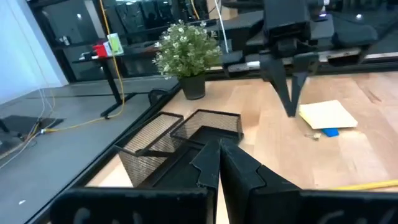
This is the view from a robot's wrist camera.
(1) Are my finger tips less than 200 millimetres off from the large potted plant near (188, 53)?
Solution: No.
